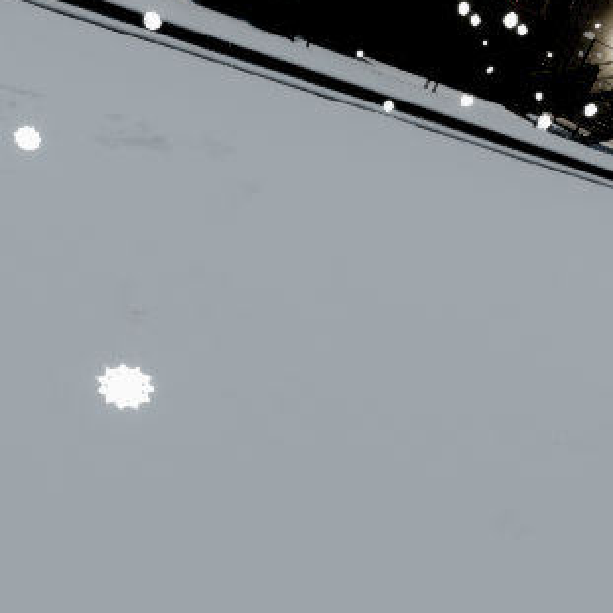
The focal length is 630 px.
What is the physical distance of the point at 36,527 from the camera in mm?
1670

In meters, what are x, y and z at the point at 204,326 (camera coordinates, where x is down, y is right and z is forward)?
(0.10, -0.46, 2.86)

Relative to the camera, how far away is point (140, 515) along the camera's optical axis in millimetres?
1813

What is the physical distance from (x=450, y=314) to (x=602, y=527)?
67.4 inches

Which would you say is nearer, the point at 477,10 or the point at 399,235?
the point at 399,235

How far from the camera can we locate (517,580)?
6.83ft

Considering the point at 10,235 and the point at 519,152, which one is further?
the point at 519,152

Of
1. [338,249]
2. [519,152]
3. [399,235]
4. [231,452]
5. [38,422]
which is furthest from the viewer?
[519,152]

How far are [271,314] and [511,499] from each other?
1.43 m

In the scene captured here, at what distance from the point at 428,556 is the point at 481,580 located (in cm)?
19

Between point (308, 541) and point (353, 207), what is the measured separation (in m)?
3.66

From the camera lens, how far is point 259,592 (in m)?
1.70

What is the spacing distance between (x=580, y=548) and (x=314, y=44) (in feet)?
49.1

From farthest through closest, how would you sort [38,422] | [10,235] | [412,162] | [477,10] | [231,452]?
[477,10] > [412,162] > [10,235] > [231,452] > [38,422]

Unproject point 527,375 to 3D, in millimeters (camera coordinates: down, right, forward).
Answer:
(401, 1257, 3512)

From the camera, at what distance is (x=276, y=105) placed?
7923mm

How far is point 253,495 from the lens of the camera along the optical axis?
2019 millimetres

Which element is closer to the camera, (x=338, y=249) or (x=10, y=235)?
(x=10, y=235)

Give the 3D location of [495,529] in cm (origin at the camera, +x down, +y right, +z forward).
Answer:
(83, 70, 226)

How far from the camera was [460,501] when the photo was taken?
2.34 metres

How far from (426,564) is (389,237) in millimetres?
3201

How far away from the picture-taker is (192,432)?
2.21m

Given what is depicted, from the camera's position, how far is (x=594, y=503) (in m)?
2.63
